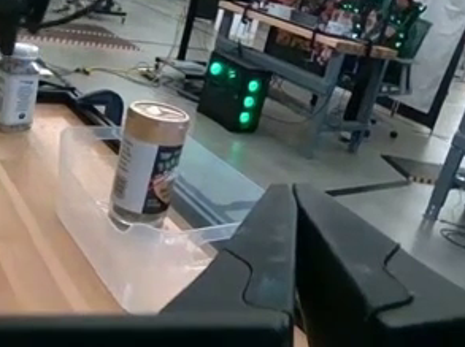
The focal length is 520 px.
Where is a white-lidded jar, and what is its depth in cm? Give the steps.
Position in the image: (16, 68)
Opposite edges: (8, 130), (20, 43)
Apparent span = √((20 - 8)² + (130 - 43)²) = 88 px
Real span ≈ 11.4 cm
Depth = focal length · real span / apparent span = 520 · 11.4 / 88 = 67.4 cm
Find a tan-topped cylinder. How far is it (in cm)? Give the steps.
Position in the image: (157, 122)
Opposite edges: (119, 156), (174, 169)
Apparent span = √((174 - 119)² + (169 - 156)²) = 57 px
Real span ≈ 5.4 cm
Depth = focal length · real span / apparent span = 520 · 5.4 / 57 = 49.3 cm
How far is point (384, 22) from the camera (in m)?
3.525
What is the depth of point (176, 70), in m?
4.795
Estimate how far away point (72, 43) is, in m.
4.823
